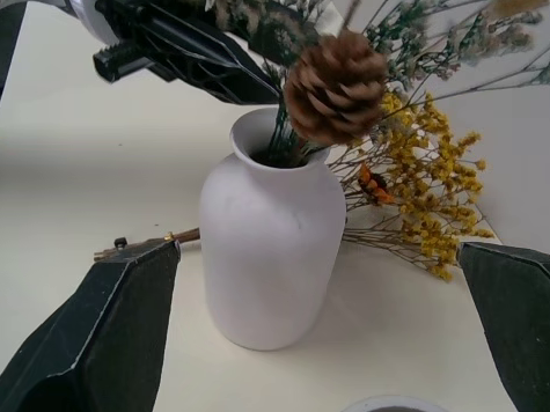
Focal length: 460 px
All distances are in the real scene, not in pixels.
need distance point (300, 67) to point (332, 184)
roughly 8.1 cm
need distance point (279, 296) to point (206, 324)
roughly 7.5 cm
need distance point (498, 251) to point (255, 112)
roughly 14.4 cm
